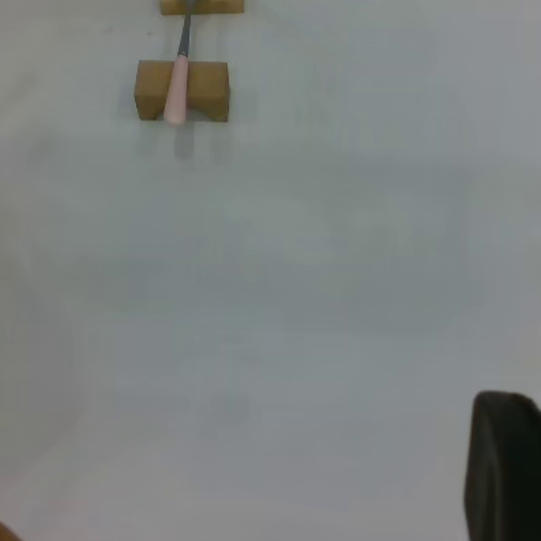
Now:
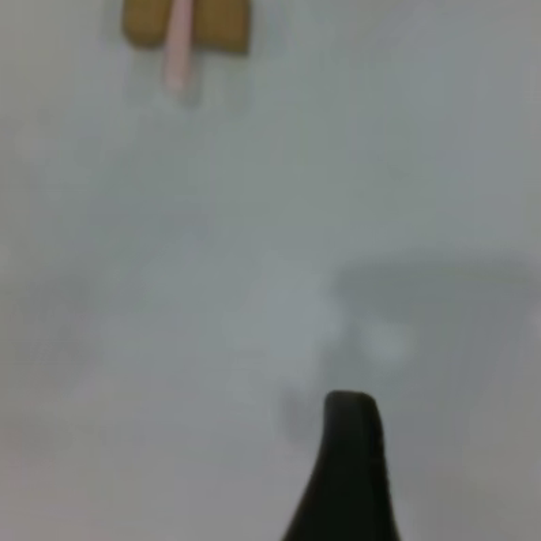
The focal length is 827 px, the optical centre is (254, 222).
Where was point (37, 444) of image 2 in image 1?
[57, 412]
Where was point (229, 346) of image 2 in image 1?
[224, 324]
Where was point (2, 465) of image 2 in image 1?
[24, 432]
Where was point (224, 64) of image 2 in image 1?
[211, 126]
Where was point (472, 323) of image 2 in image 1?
[423, 296]
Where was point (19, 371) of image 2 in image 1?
[43, 353]
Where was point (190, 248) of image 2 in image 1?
[188, 252]
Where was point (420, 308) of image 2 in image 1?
[380, 287]
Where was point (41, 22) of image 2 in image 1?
[70, 104]
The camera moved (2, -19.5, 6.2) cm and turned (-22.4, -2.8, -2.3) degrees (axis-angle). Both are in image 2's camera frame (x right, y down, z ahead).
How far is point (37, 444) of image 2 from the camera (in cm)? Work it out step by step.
Match in image 1: (57, 412)
Lens distortion: small
Without the rotation = (57, 412) rotated by (22.4, 2.8, 2.3) degrees = (101, 77)
Shift in y = 77 - 444 = -367 px
Pixels from centre = 77 - 222 = -145 px
Depth = (focal length * move down - pixels from centre * move ahead) / shift = (827 * (-19.5) - (-145) * 6.2) / (-367) = (-16126.5 - (-899)) / (-367) = -15227.5 / (-367) = 41.5 cm
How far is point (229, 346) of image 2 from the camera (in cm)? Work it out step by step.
Match in image 1: (224, 324)
Lens distortion: small
Without the rotation = (224, 324) rotated by (22.4, 2.8, 2.3) degrees = (267, -6)
Shift in y = -6 - 346 = -352 px
Pixels from centre = -6 - 222 = -228 px
Depth = (focal length * move down - pixels from centre * move ahead) / shift = (827 * (-19.5) - (-228) * 6.2) / (-352) = (-16126.5 - (-1413.6)) / (-352) = -14712.9 / (-352) = 41.8 cm
